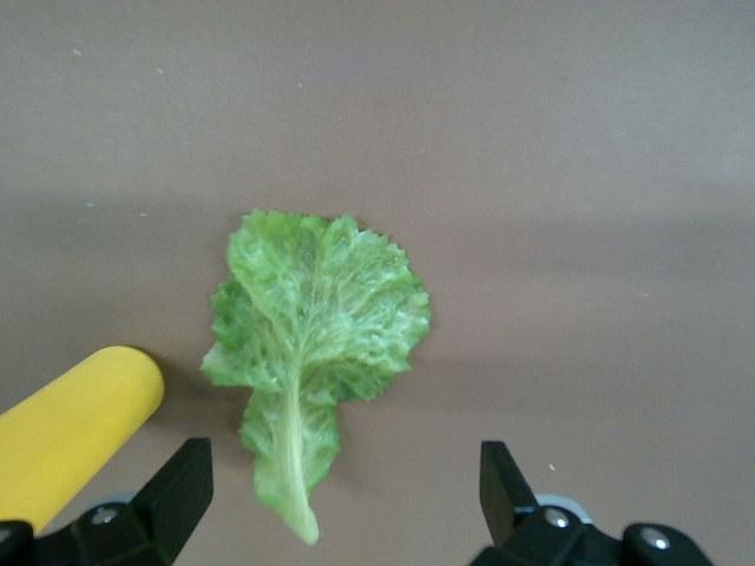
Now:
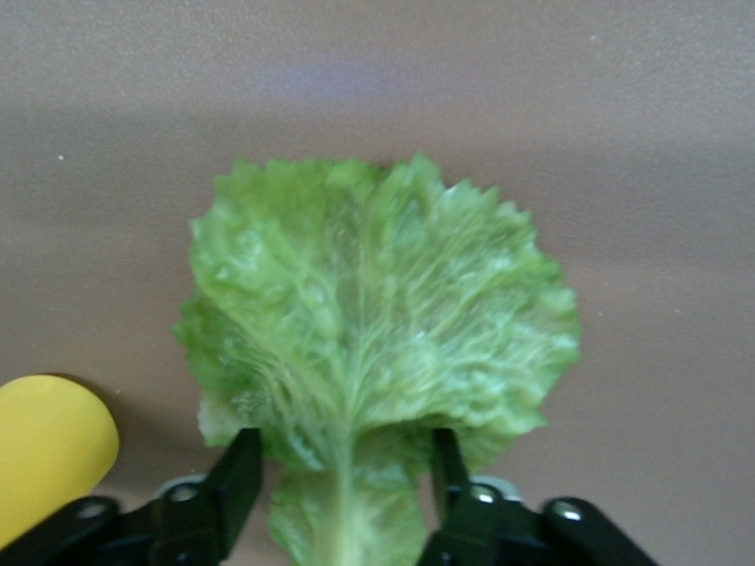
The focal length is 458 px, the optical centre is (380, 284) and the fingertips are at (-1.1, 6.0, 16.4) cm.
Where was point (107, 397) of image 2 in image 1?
[158, 360]
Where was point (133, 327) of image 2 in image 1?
[179, 313]
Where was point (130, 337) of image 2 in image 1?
[176, 320]
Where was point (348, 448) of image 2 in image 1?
[297, 377]
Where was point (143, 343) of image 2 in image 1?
[184, 323]
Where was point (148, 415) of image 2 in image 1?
[183, 371]
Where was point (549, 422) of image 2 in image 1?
[412, 366]
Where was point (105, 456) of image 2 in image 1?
[155, 398]
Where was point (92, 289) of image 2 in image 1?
[155, 291]
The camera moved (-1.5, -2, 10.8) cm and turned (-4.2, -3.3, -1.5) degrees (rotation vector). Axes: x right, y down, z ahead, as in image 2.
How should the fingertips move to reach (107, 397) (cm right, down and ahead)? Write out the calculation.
Match in image 1: (158, 360)
Lens distortion: small
Without the rotation = (158, 360) rotated by (4.2, 3.3, 1.5) degrees = (190, 319)
Disparity in x = 190 - 107 = 83 px
Pixels from centre = 190 - 380 = -190 px
Depth = (focal length * move right - pixels from centre * move ahead) / disparity = (458 * (-1.5) - (-190) * 10.8) / 83 = (-687 - (-2052)) / 83 = 1365 / 83 = 16.4 cm
Right of the camera = (x - centre x) * depth / focal length = (107 - 380) * 16.4 / 458 = -9.8 cm
Down from the camera = (y - centre y) * depth / focal length = (397 - 284) * 16.4 / 458 = 4.0 cm
From the fingertips = (right, down, depth) - fingertips = (-9.8, 4.0, 16.4) - (-1.1, 6.0, 16.4) = (-8.7, -2.0, 0.0) cm
Would closing now pinch that exact spot? no
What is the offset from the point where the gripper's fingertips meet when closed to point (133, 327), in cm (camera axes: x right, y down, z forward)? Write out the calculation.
Match in image 1: (179, 313)
Lens distortion: small
Without the rotation = (179, 313) rotated by (4.2, 3.3, 1.5) degrees = (210, 274)
Disparity in x = 210 - 133 = 77 px
Pixels from centre = 210 - 380 = -170 px
Depth = (focal length * move right - pixels from centre * move ahead) / disparity = (458 * (-1.5) - (-170) * 10.8) / 77 = (-687 - (-1836)) / 77 = 1149 / 77 = 14.9 cm
Right of the camera = (x - centre x) * depth / focal length = (133 - 380) * 14.9 / 458 = -8.0 cm
Down from the camera = (y - centre y) * depth / focal length = (327 - 284) * 14.9 / 458 = 1.4 cm
From the fingertips = (right, down, depth) - fingertips = (-8.0, 1.4, 14.9) - (-1.1, 6.0, 16.4) = (-6.9, -4.6, -1.5) cm
Would closing now pinch that exact spot? no
